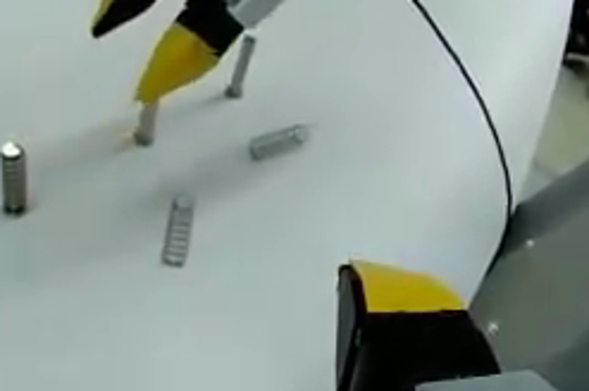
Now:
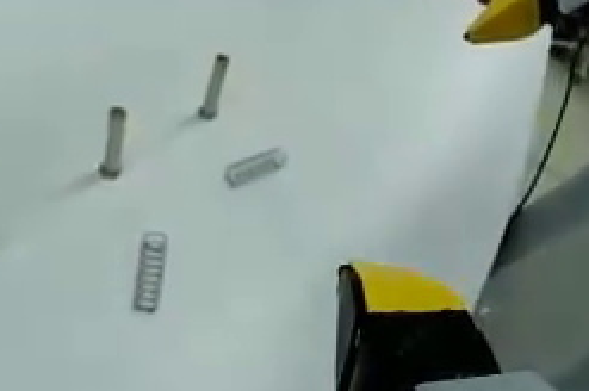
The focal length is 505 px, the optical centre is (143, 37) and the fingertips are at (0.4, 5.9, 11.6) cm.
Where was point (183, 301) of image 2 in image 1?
[209, 263]
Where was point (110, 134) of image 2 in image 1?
[143, 107]
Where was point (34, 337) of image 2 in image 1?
[68, 287]
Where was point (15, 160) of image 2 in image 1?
[52, 124]
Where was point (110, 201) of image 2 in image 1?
[142, 166]
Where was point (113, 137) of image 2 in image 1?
[146, 109]
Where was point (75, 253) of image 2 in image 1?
[108, 212]
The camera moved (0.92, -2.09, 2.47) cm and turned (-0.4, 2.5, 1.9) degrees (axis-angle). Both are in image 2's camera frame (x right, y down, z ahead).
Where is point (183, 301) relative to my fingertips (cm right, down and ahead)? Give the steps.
Match in image 1: (209, 263)
Lens distortion: too large to triangulate
Estimated depth ~ 27.1 cm
Right of the camera ~ 2.4 cm
Down from the camera ~ 15.7 cm
From the fingertips = (right, down, depth) - fingertips = (2.4, 15.7, 27.1) - (0.4, 5.9, 11.6) = (2.0, 9.8, 15.5) cm
Would the fingertips close on that exact spot? no
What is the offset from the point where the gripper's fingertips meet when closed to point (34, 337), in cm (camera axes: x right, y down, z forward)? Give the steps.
Match in image 1: (68, 287)
Lens distortion: too large to triangulate
Estimated depth ~ 23.9 cm
Right of the camera ~ -6.0 cm
Down from the camera ~ 16.6 cm
From the fingertips = (right, down, depth) - fingertips = (-6.0, 16.6, 23.9) - (0.4, 5.9, 11.6) = (-6.4, 10.7, 12.3) cm
Would the fingertips close on that exact spot? no
